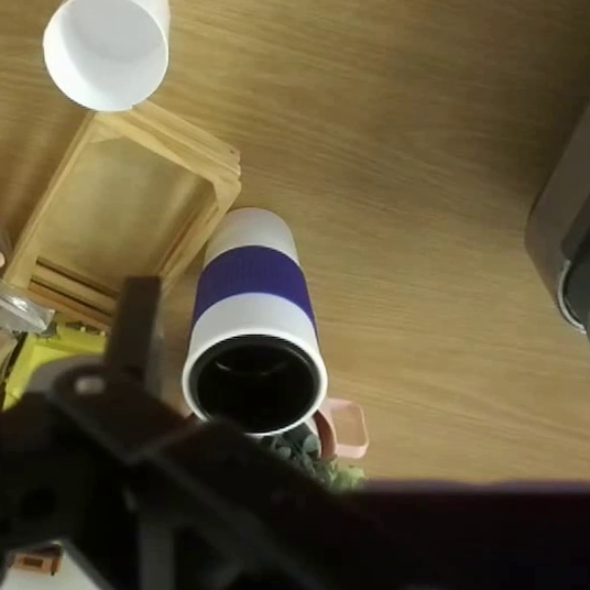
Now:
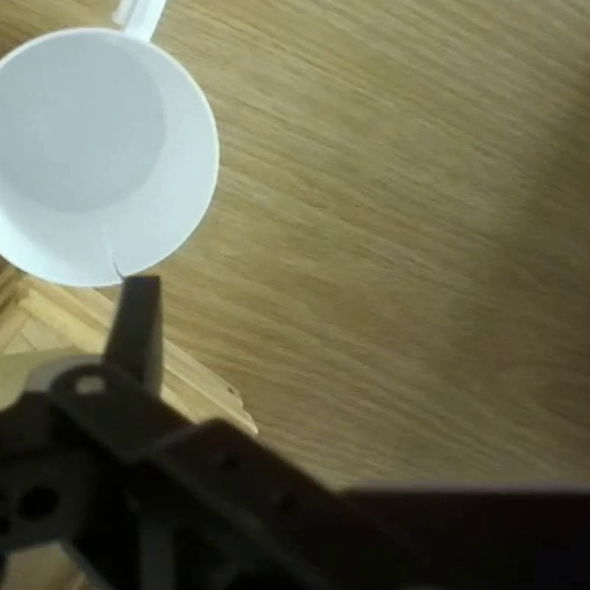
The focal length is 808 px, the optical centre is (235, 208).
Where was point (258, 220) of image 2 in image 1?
[235, 54]
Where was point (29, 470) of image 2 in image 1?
on the gripper
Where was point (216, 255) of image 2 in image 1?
[213, 76]
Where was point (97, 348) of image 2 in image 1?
[135, 138]
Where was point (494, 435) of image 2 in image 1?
[413, 170]
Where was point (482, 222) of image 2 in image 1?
[383, 41]
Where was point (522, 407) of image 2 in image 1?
[430, 153]
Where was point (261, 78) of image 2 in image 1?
out of view
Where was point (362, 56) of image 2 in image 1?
out of view
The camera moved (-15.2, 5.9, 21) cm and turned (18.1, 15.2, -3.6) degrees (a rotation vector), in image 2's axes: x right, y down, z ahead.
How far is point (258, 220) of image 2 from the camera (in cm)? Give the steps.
Match in image 1: (235, 54)
Lens distortion: small
Corrected for the turn = (235, 54) rotated by (-18.1, -15.2, 3.6) degrees = (17, 305)
Shift in x = 17 - 258 = -241 px
Pixels from centre = 17 - 235 = -218 px
Depth = (focal length · move right - pixels from centre · move ahead) / shift = (808 · (-15.2) - (-218) · 21) / (-241) = (-12281.6 - (-4578)) / (-241) = -7703.6 / (-241) = 32.0 cm
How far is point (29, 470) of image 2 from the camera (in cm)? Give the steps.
Match in image 1: it moves with the camera, so can't triangulate
Estimated depth ≈ 11.1 cm
